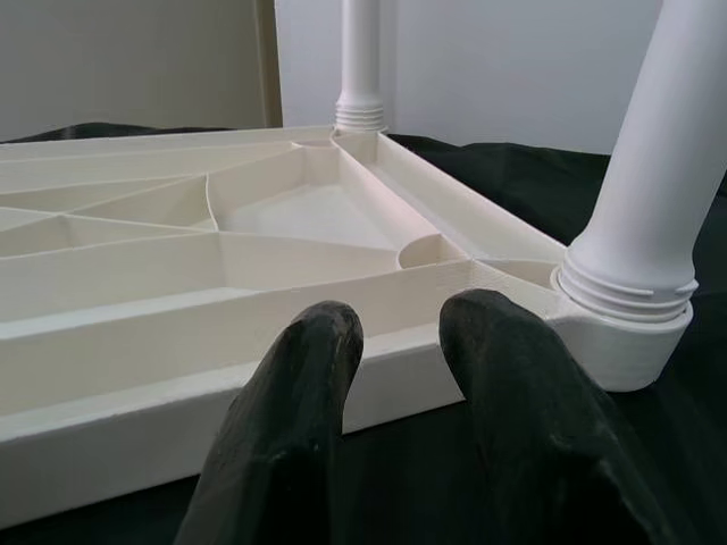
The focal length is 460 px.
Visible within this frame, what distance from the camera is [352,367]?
3.52 inches

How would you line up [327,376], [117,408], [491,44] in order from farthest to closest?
[491,44] → [117,408] → [327,376]

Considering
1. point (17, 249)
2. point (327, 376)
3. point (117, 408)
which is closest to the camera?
point (327, 376)

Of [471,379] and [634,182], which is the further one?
[634,182]

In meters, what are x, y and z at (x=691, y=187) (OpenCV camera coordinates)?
(0.109, -0.026, 0.153)

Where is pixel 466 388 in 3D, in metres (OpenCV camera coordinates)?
(0.019, 0.023, 0.087)

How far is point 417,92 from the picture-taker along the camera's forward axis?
18.41 inches

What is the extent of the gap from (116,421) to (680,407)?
0.627 ft

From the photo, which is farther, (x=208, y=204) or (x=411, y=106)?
(x=411, y=106)

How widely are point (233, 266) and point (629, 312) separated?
161 millimetres

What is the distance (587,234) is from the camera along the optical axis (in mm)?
178

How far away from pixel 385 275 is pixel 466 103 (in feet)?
1.102

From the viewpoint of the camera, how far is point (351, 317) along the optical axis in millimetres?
93

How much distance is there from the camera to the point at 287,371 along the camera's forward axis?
68mm

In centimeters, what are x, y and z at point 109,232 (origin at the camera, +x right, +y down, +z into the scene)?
(-11.9, -1.6, 21.5)

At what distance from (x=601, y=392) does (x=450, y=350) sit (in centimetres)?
3.7

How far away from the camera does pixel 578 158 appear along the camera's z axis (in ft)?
1.306

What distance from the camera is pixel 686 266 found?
165mm

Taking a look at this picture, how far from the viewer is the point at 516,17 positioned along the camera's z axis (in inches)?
16.38

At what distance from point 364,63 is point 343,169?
12.4cm

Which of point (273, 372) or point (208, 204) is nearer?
point (273, 372)

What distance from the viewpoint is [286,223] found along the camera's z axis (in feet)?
0.993

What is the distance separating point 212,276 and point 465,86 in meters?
0.347
